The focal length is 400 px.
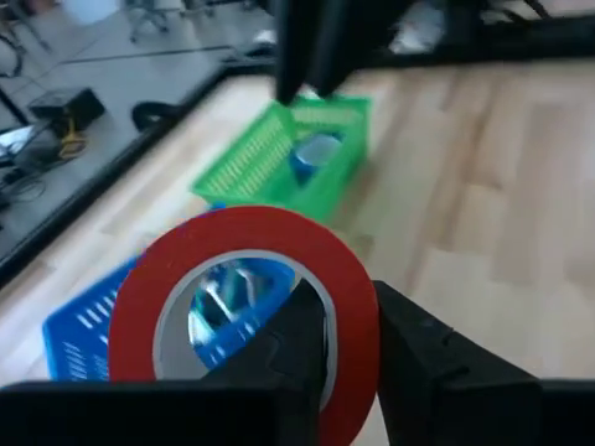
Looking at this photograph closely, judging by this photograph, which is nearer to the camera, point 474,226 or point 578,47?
point 474,226

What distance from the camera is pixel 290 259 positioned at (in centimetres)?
8.9

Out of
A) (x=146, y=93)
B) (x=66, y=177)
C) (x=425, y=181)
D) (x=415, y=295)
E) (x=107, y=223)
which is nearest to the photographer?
(x=415, y=295)

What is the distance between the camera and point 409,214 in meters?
0.327

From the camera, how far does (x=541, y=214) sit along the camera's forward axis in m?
0.287

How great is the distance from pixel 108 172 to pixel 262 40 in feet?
1.155

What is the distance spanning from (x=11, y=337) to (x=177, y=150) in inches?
10.94

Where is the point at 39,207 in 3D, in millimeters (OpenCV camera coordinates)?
(-1551, -93, 2433)

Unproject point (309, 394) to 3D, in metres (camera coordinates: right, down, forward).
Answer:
(0.002, 0.027, 0.062)

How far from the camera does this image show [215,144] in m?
0.513

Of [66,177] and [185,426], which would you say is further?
[66,177]

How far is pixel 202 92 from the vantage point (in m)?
0.619

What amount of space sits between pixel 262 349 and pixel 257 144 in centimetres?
35.3

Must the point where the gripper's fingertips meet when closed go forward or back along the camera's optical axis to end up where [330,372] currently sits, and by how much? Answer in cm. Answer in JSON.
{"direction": "back", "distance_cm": 2.3}

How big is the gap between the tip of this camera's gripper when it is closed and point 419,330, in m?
0.036

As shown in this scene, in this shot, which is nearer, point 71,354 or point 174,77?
point 71,354

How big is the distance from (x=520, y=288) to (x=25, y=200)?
2969mm

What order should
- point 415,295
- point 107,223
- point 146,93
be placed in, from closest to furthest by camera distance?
point 415,295
point 107,223
point 146,93

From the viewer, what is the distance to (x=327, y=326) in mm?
87

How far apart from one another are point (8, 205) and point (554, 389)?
3.166 m

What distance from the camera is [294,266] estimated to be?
0.089 metres

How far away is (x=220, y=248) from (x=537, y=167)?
0.318 meters

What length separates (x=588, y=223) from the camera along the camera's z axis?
0.270m

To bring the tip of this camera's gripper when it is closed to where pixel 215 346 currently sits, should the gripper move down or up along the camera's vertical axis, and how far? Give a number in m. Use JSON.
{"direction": "down", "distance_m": 0.053}

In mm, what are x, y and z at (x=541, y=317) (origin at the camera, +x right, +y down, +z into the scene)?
(147, 57, 235)

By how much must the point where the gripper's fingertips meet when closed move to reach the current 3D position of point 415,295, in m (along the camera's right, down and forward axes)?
(0.068, 0.030, 0.164)

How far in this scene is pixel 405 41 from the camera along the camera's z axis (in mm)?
502
